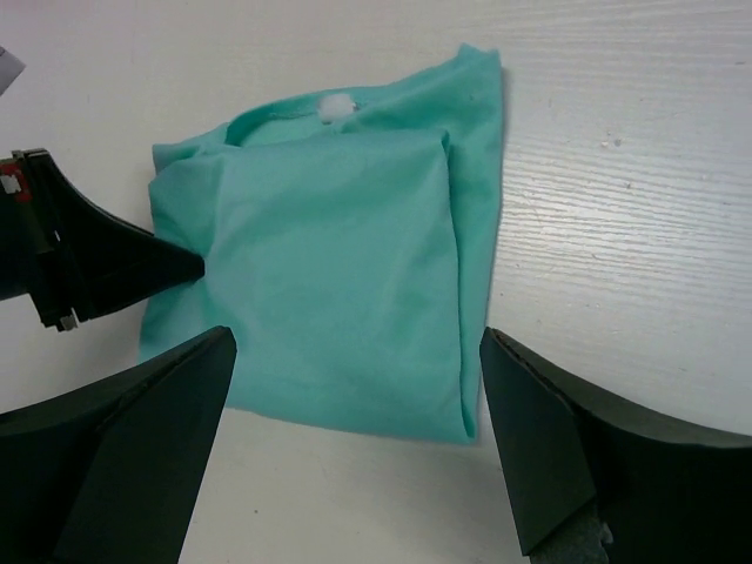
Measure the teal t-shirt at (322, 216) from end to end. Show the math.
True size: about 21.6 cm
Endpoints: (301, 424), (335, 89)
Size in pixels = sqrt((335 - 301)^2 + (424 - 89)^2) = 337 px
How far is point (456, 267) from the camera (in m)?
0.255
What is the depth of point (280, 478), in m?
0.304
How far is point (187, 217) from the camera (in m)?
0.332
